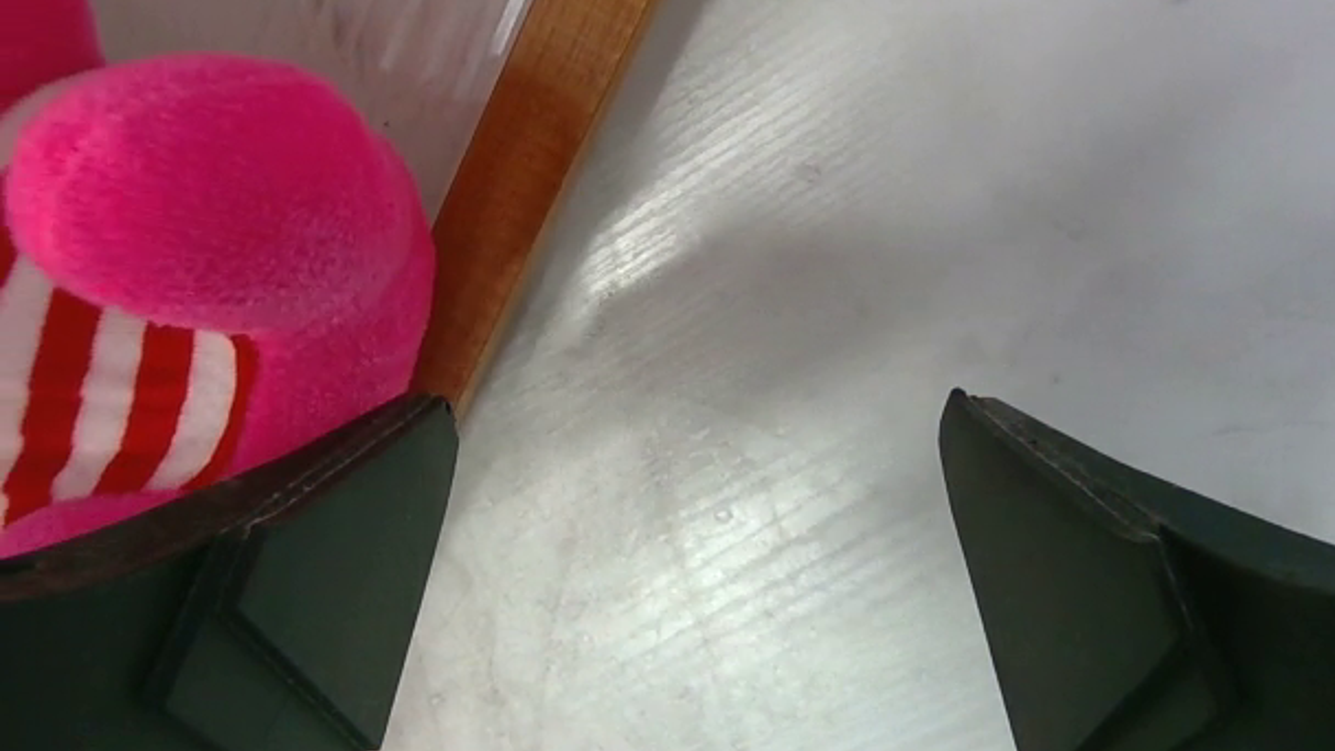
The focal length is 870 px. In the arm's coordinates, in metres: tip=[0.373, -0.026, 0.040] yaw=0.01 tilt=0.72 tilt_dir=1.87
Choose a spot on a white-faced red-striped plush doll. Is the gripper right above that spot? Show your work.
White-faced red-striped plush doll: at (216, 253)
Spot straight below the gripper: (726, 350)
Gap right in the image ≈ -0.044 m
Gap up in the image ≈ 0.031 m
Image right, in the arm's axes = (cos(yaw), sin(yaw)) = (cos(0.01), sin(0.01)) = (1.000, 0.010)
Image up, in the arm's axes = (-sin(yaw), cos(yaw)) = (-0.010, 1.000)
Move = gap right × image right + gap up × image up = -0.044 × (1.000, 0.010) + 0.031 × (-0.010, 1.000) = (-0.044, 0.031) m
Goal = tip + move = (0.373, -0.026) + (-0.044, 0.031) = (0.329, 0.005) m
Distance to move = √((-0.044)² + 0.031²) = 0.054 m
Lined up (within 0.02 m)? 0.054 ≥ 0.02, so no
